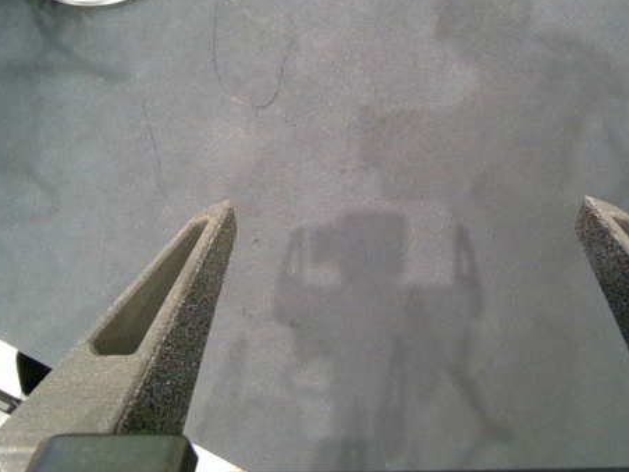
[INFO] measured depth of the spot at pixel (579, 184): 26 cm
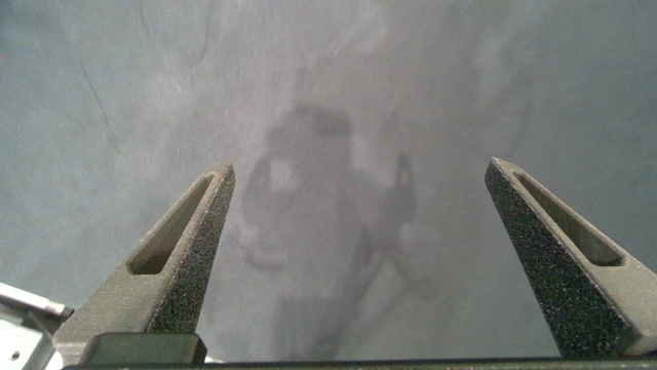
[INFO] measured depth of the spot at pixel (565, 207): 9 cm
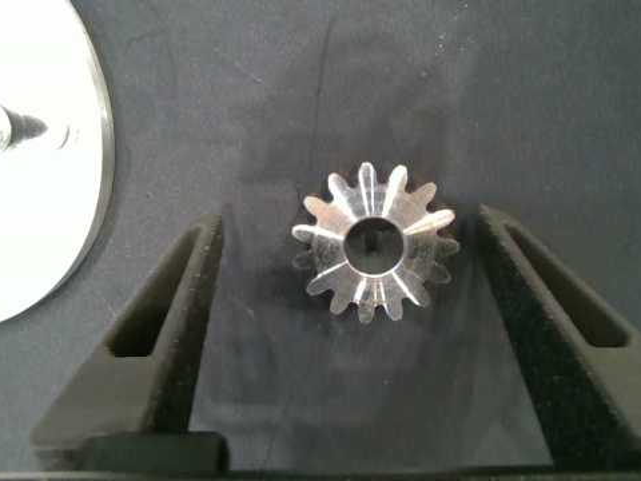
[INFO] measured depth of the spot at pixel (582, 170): 12 cm
